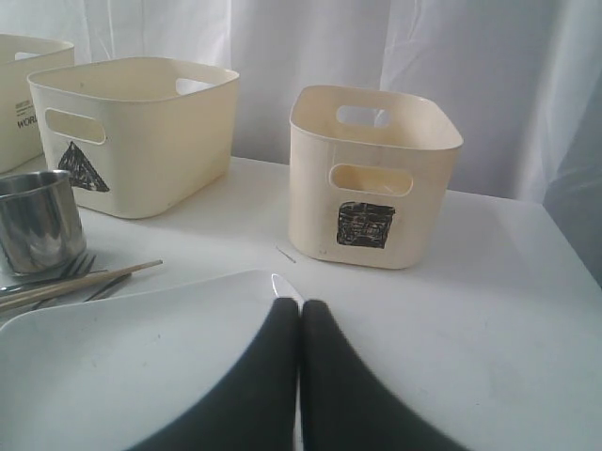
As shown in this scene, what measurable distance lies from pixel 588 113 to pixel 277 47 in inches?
18.69

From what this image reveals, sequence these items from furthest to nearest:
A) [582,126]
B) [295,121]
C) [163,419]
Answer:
[582,126], [295,121], [163,419]

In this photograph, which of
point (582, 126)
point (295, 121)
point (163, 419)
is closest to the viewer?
point (163, 419)

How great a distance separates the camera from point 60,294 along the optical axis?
1.384 feet

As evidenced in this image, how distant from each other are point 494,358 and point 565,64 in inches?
18.97

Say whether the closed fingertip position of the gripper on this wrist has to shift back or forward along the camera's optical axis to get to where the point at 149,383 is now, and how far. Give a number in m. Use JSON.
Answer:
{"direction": "forward", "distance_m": 0.226}

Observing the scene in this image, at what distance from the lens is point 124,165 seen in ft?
1.695

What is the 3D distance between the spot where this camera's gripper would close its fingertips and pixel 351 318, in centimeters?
32.1

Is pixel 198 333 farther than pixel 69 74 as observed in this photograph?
No

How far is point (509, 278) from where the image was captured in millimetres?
512

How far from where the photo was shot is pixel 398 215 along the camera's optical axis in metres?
0.469

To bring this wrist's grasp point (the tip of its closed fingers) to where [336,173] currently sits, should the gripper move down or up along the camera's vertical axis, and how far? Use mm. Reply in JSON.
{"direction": "up", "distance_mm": 68}

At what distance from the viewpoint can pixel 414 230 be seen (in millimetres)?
480

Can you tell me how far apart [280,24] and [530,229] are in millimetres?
469

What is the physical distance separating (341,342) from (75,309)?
14.28 inches

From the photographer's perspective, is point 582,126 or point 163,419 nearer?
point 163,419

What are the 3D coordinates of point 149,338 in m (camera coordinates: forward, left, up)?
(0.387, 0.125, -0.109)

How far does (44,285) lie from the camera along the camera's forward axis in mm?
432

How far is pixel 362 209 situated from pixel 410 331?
0.126 m

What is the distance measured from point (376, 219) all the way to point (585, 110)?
1.408 ft

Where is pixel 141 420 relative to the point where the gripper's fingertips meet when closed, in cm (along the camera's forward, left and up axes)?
(19.8, 10.7, -11.3)

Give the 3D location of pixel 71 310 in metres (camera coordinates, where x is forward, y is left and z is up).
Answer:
(0.390, 0.191, -0.086)

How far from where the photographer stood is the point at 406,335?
41.6 centimetres

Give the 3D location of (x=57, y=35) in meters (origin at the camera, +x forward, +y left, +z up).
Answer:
(0.809, 0.418, 0.299)

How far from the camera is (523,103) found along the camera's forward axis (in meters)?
0.711

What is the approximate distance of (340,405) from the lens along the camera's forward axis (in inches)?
2.80

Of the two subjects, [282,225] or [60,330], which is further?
[282,225]
